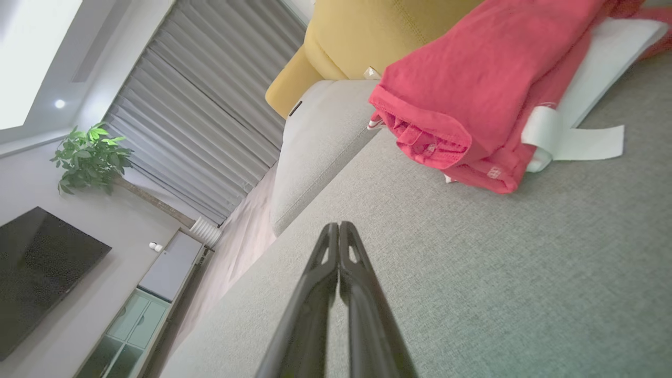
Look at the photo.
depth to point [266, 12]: 3.11 meters.
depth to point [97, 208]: 2.79 meters.
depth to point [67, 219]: 2.45 meters.
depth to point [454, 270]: 0.17 meters.
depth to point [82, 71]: 2.86 meters.
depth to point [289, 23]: 3.19 meters.
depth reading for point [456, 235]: 0.19 meters.
